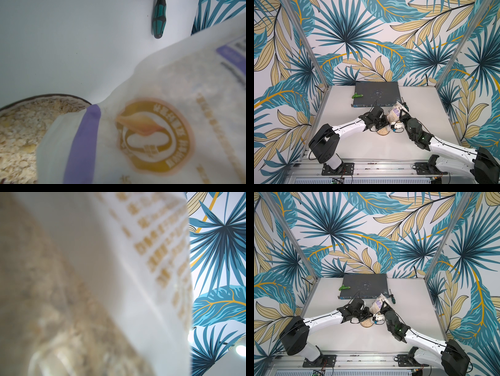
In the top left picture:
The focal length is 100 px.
In this photo, of the bowl at x=39, y=97 and the screwdriver at x=158, y=19, the one closer to the camera is the bowl.
Relative to the camera, the surface at x=2, y=153 sits at a depth of 4 in.
The camera sees the surface at x=18, y=174 at a depth of 4 in.
From the viewpoint of this photo, the surface at x=93, y=34 is 6 in away.
The surface at x=5, y=172 lies at roughly 4 in from the camera.
